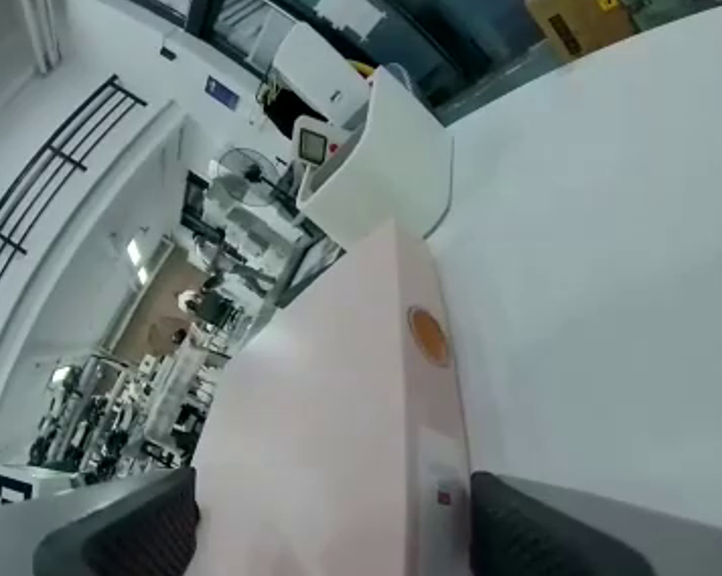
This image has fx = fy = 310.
Please tell me whether the point at <98, 120> or the point at <94, 325> is farther from the camera.
Answer:
the point at <94, 325>
How much larger is the depth of the point at <167, 374> than that of the point at <459, 236>?
Answer:
1.59 m
Now determine: the point at <493, 167> or the point at <467, 63>, which is farther from the camera?
Answer:
the point at <467, 63>
How far is the point at <142, 307> from me, looking through this camera?
Answer:
4.83 m
Please give distance of the point at <94, 325> from the point at <142, 307>.
Answer:
0.95 m
